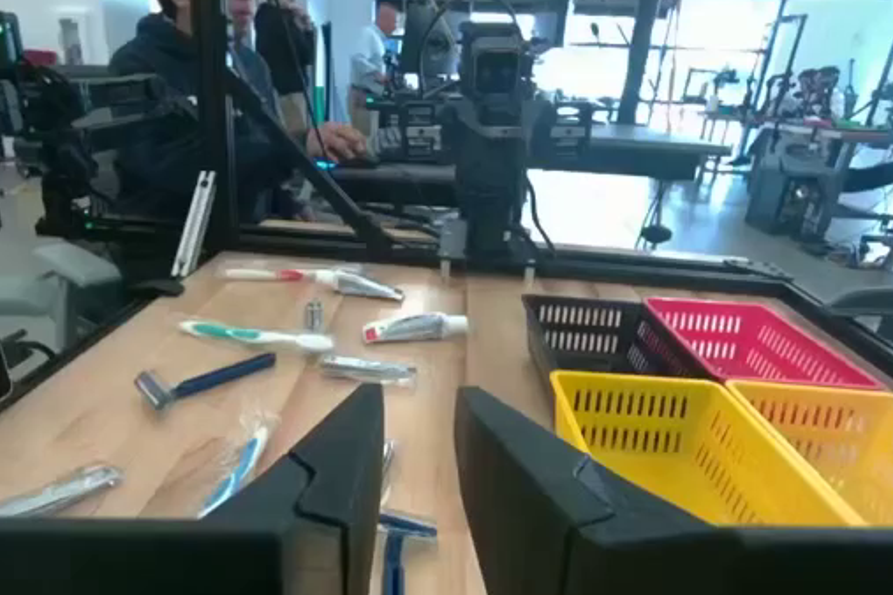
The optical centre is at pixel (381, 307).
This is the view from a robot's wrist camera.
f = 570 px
<question>What translation, in centimeters, carries the fingertip point onto the small white toothpaste tube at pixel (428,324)? Express it along the camera axes: x forward, y right, z up.</question>
<answer>43.6, 4.0, 0.2</answer>
